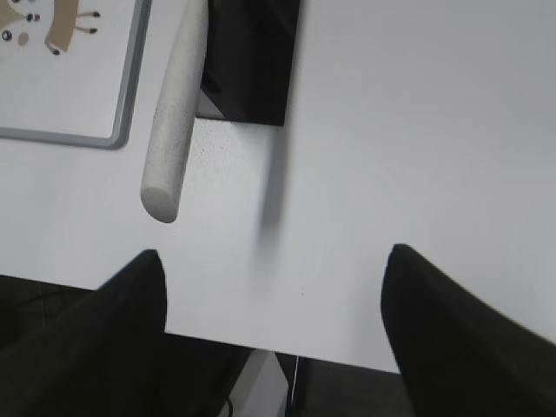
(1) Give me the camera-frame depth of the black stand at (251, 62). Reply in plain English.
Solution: The camera sees the black stand at (251, 62) at a depth of 34 cm.
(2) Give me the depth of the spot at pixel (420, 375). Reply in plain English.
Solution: The camera sees the spot at pixel (420, 375) at a depth of 10 cm.
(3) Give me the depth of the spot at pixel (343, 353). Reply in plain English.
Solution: The camera sees the spot at pixel (343, 353) at a depth of 34 cm.
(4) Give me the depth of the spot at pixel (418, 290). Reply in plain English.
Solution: The camera sees the spot at pixel (418, 290) at a depth of 10 cm.
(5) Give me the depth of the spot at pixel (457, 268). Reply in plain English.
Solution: The camera sees the spot at pixel (457, 268) at a depth of 33 cm.
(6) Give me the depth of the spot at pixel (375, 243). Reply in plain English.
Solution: The camera sees the spot at pixel (375, 243) at a depth of 34 cm.
